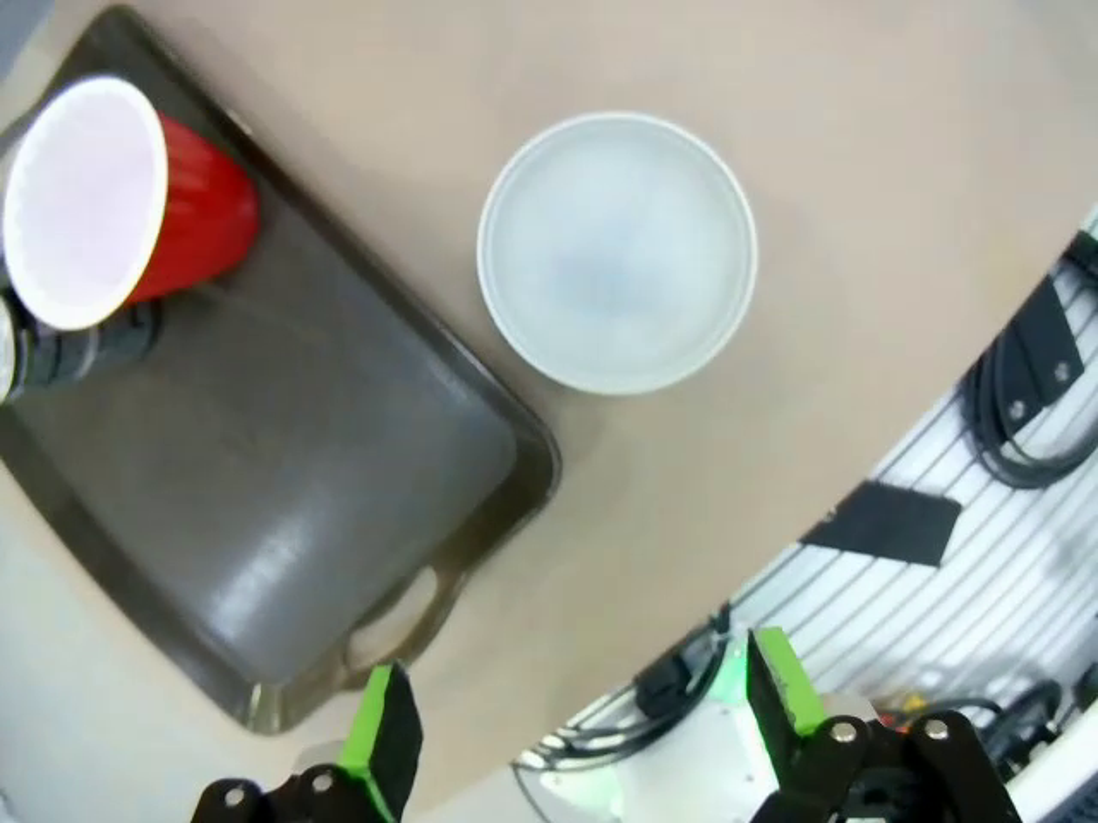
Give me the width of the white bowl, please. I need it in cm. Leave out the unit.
12.1

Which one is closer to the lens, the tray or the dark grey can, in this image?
dark grey can

